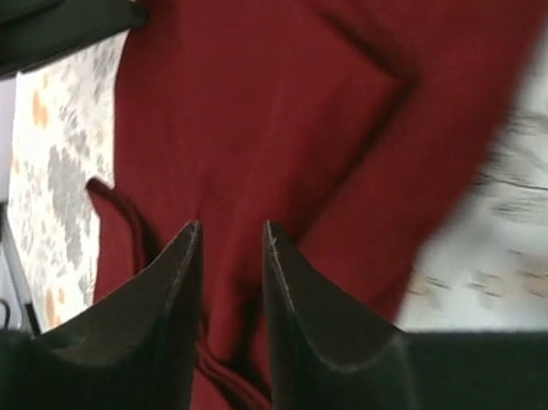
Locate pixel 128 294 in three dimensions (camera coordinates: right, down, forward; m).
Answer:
(-0.024, 0.015, 0.095)

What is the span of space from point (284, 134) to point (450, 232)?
66mm

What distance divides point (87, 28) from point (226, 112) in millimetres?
82

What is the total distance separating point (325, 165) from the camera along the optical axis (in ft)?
0.64

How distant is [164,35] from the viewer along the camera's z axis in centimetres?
30.5

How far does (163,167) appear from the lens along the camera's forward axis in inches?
12.66

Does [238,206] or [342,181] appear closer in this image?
[342,181]

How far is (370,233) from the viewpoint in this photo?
191mm

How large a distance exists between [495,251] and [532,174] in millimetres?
24

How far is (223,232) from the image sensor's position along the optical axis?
26.8 centimetres

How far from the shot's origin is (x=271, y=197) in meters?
0.21

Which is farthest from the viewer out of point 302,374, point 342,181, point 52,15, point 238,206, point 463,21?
point 52,15

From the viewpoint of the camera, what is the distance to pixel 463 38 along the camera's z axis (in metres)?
0.16

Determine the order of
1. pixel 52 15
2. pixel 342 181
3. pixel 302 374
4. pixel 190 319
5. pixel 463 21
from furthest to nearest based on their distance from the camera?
pixel 52 15 > pixel 342 181 > pixel 463 21 > pixel 190 319 > pixel 302 374

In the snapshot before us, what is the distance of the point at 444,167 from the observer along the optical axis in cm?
16.7

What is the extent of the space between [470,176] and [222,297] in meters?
0.12

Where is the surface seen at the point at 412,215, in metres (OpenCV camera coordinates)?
(0.042, 0.003, 0.178)

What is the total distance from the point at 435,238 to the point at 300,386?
0.391ft

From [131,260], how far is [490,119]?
0.25m

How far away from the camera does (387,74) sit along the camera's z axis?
0.567ft

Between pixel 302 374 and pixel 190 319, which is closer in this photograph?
pixel 302 374

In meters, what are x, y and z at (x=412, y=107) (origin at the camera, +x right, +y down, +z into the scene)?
(0.042, -0.029, 0.173)

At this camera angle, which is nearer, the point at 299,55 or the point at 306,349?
the point at 306,349
